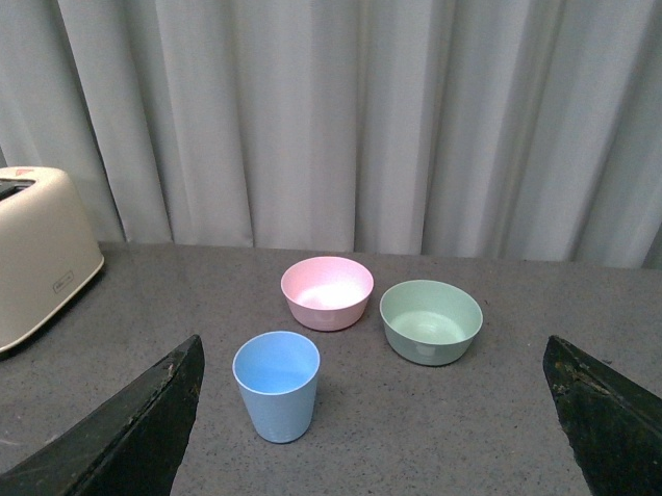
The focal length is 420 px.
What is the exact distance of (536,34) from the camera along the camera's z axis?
54.0 cm

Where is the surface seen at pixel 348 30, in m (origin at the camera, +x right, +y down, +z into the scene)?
(0.022, -0.278, 0.531)

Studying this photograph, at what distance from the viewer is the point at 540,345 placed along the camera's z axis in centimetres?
49.5

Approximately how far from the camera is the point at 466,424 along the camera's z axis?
1.311ft

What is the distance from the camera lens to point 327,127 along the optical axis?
584mm

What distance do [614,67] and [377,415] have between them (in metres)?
0.528

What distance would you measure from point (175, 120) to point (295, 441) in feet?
1.485

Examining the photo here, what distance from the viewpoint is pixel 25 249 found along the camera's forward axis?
1.593 ft

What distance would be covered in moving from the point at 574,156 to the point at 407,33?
304 mm

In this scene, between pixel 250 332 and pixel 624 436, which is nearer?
pixel 624 436

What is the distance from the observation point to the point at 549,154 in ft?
2.057

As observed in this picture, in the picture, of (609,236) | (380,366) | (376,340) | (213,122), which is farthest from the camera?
(609,236)

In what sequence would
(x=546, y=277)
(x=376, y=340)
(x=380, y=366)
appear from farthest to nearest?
(x=546, y=277)
(x=376, y=340)
(x=380, y=366)

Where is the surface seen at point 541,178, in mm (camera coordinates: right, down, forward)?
(331, -110, 648)

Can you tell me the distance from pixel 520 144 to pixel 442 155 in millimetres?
118

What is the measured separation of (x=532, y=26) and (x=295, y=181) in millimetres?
376

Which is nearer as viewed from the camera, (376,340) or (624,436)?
(624,436)

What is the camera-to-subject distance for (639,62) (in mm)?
532

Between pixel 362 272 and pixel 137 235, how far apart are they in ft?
1.328

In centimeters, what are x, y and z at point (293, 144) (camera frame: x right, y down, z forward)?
(-5.5, -15.2, 60.8)

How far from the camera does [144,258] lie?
67.1 centimetres

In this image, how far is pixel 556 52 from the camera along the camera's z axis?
567 millimetres

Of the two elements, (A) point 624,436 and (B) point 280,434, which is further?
(B) point 280,434
